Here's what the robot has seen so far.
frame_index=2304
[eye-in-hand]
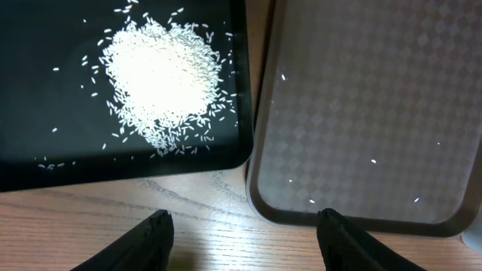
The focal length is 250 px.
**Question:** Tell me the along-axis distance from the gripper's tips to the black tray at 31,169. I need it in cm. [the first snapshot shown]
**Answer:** 13.4 centimetres.

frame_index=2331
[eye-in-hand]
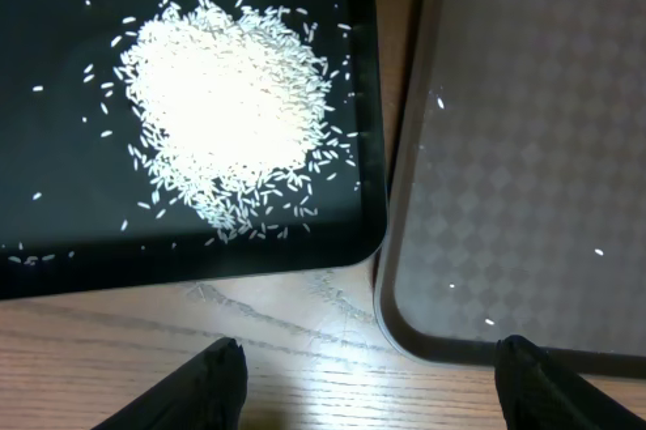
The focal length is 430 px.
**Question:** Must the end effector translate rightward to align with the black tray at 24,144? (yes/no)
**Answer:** No.

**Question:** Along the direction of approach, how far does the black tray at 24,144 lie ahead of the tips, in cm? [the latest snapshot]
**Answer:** 15.5 centimetres.

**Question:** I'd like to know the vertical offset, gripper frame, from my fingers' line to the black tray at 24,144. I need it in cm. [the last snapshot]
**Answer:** Up 0.2 centimetres.

